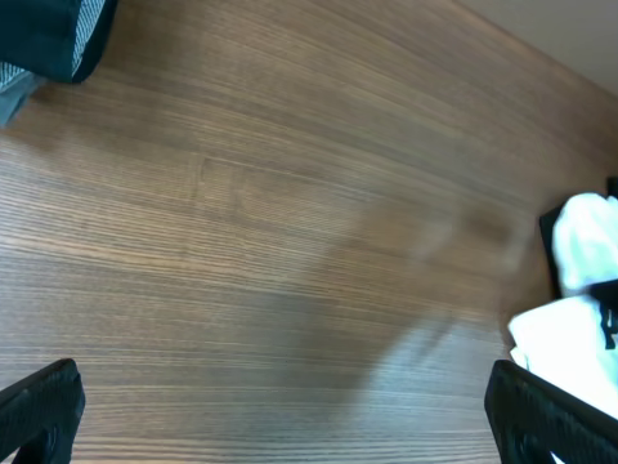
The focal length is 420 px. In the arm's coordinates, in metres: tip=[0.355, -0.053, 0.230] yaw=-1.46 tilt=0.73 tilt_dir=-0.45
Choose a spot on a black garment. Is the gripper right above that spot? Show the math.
Black garment: pixel (19, 31)
Spot straight below the gripper: (143, 317)
Gap right in the image ≈ -0.078 m
Gap up in the image ≈ 0.137 m
Image right, in the arm's axes = (cos(yaw), sin(yaw)) = (cos(-1.46), sin(-1.46)) = (0.111, -0.994)
Image up, in the arm's axes = (-sin(yaw), cos(yaw)) = (0.994, 0.111)
Move = gap right · image right + gap up · image up = -0.078 · (0.111, -0.994) + 0.137 · (0.994, 0.111) = (0.128, 0.093) m
New position = tip + move = (0.355, -0.053) + (0.128, 0.093) = (0.483, 0.040) m
Length of the move = √(0.128² + 0.093²) = 0.158 m
Lined up (within 0.02 m)? 0.158 ≥ 0.02, so no
